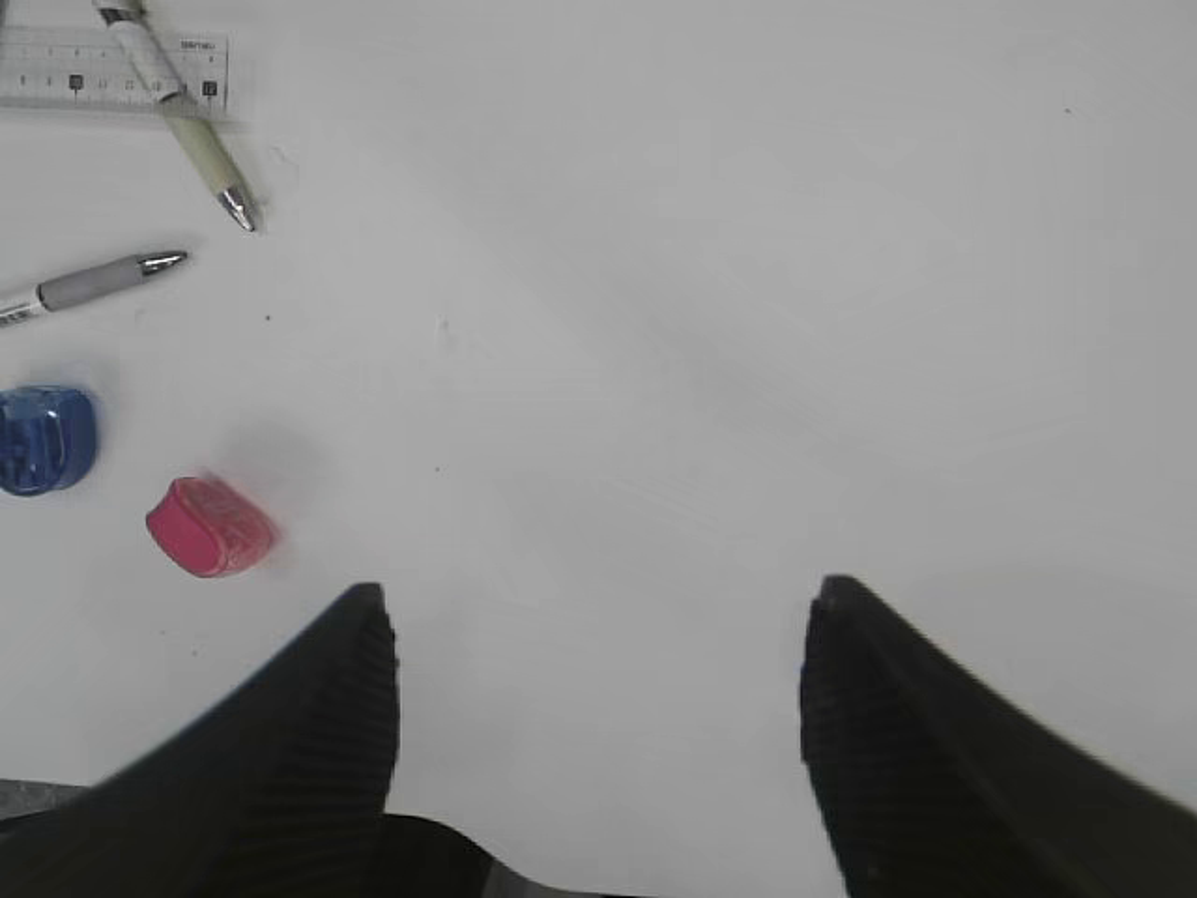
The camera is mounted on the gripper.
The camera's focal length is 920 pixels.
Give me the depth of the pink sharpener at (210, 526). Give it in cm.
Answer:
Maybe 32.3 cm.
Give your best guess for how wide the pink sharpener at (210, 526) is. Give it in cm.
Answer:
Close to 4.0 cm.
